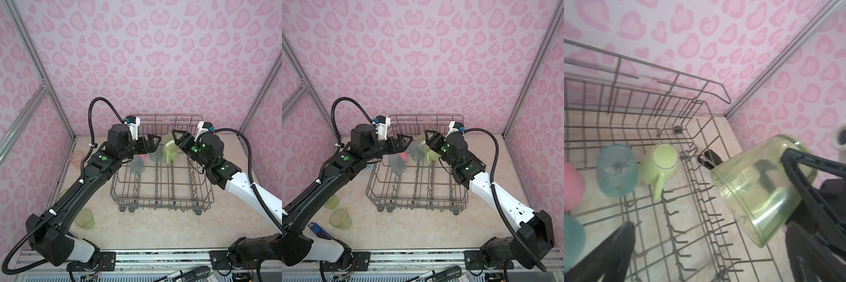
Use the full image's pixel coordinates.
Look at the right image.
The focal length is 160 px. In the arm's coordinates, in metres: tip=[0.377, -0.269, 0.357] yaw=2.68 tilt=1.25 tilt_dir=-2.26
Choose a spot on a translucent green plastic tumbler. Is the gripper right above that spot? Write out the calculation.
Translucent green plastic tumbler: pixel (753, 195)
Where the gripper would land: (606, 272)
Offset right in the picture ≈ 0.045 m
Offset up in the picture ≈ 0.031 m
Picture right, in the arm's axes = (cos(yaw), sin(yaw)) = (cos(2.68), sin(2.68)) = (-0.895, 0.445)
Picture up, in the arm's axes = (-sin(yaw), cos(yaw)) = (-0.445, -0.895)
Move = offset right × picture right + offset up × picture up = 0.045 × (-0.895, 0.445) + 0.031 × (-0.445, -0.895) = (-0.054, -0.008) m
Goal = tip + move = (0.377, -0.269) + (-0.054, -0.008) = (0.323, -0.277) m
Length of the move = √((-0.054)² + (-0.008)²) = 0.055 m
Lined up (within 0.02 m)? 0.055 ≥ 0.02, so no
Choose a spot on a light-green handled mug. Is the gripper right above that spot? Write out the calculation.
Light-green handled mug: pixel (660, 163)
Where the gripper would land: (606, 272)
Offset right in the picture ≈ 0.016 m
Offset up in the picture ≈ 0.160 m
Picture right, in the arm's axes = (cos(yaw), sin(yaw)) = (cos(2.68), sin(2.68)) = (-0.895, 0.445)
Picture up, in the arm's axes = (-sin(yaw), cos(yaw)) = (-0.445, -0.895)
Move = offset right × picture right + offset up × picture up = 0.016 × (-0.895, 0.445) + 0.160 × (-0.445, -0.895) = (-0.086, -0.136) m
Goal = tip + move = (0.377, -0.269) + (-0.086, -0.136) = (0.291, -0.405) m
Length of the move = √((-0.086)² + (-0.136)²) = 0.161 m
Lined up (within 0.02 m)? 0.161 ≥ 0.02, so no
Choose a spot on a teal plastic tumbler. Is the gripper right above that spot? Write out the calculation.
Teal plastic tumbler: pixel (617, 171)
Where the gripper would land: (606, 272)
Offset right in the picture ≈ -0.052 m (measured in the arm's xy plane; from this camera angle, the point appears right of the landing spot)
Offset up in the picture ≈ 0.120 m
Picture right, in the arm's axes = (cos(yaw), sin(yaw)) = (cos(2.68), sin(2.68)) = (-0.895, 0.445)
Picture up, in the arm's axes = (-sin(yaw), cos(yaw)) = (-0.445, -0.895)
Move = offset right × picture right + offset up × picture up = -0.052 × (-0.895, 0.445) + 0.120 × (-0.445, -0.895) = (-0.007, -0.131) m
Goal = tip + move = (0.377, -0.269) + (-0.007, -0.131) = (0.370, -0.400) m
Length of the move = √((-0.007)² + (-0.131)²) = 0.131 m
Lined up (within 0.02 m)? 0.131 ≥ 0.02, so no
